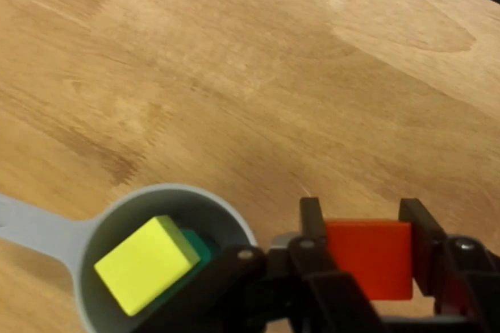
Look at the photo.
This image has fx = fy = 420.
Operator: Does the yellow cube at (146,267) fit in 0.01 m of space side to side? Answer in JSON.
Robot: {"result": false}
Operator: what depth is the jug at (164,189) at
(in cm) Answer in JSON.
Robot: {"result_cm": 19.7}
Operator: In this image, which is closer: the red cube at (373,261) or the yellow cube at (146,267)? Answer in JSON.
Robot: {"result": "red cube"}
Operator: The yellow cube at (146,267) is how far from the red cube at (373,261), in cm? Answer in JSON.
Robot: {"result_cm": 10.1}
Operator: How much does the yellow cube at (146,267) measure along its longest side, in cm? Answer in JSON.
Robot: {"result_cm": 4.1}
